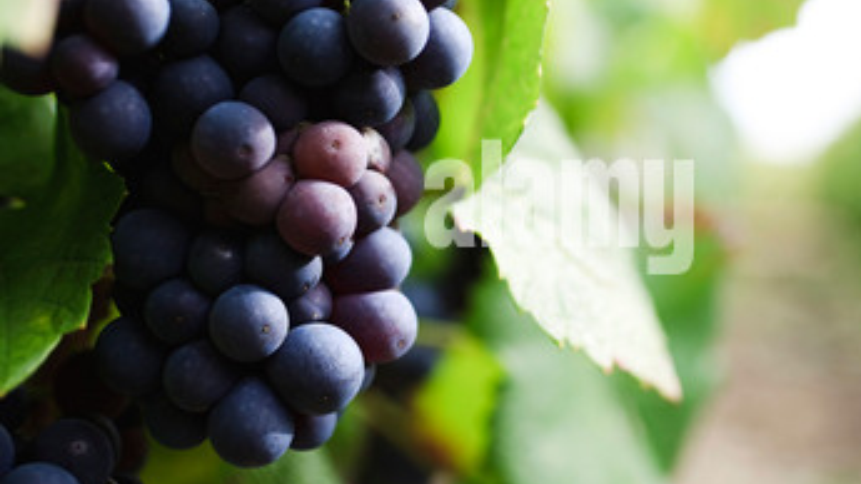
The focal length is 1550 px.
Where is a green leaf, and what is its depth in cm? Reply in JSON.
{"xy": [585, 470], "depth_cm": 35.7}
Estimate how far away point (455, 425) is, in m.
0.376
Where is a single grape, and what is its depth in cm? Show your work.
Location: (315, 367)
Endpoints: (270, 382), (360, 353)
Apparent size = sqrt((360 - 270)**2 + (382 - 353)**2) = 95 px
Physical size ~ 1.3 cm
Distance from the camera = focal length * physical size / apparent size = 1550 * 1.3 / 95 = 21.2 cm
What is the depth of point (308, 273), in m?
0.222
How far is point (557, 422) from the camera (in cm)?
35.9
